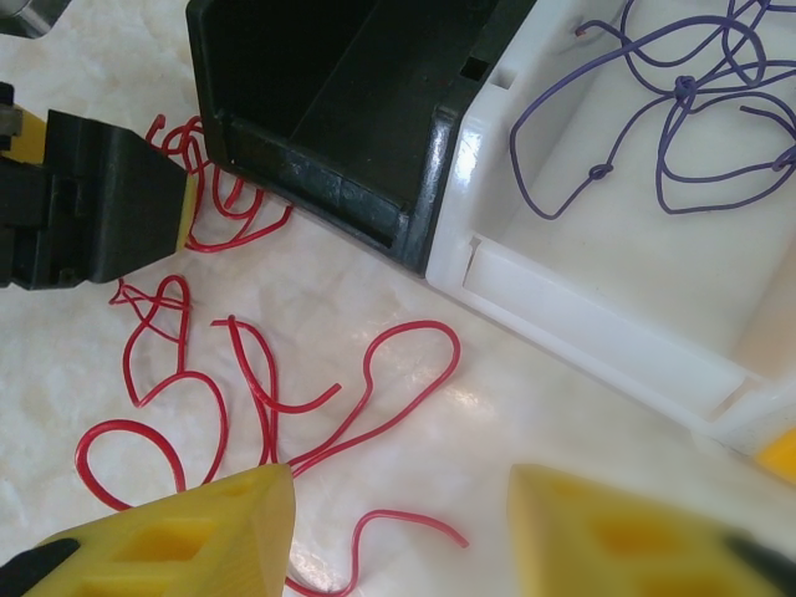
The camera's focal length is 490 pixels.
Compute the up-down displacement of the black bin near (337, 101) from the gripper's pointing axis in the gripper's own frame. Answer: 5.7 cm up
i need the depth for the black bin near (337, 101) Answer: 24.9 cm
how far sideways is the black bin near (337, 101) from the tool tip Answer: 3.1 cm to the left
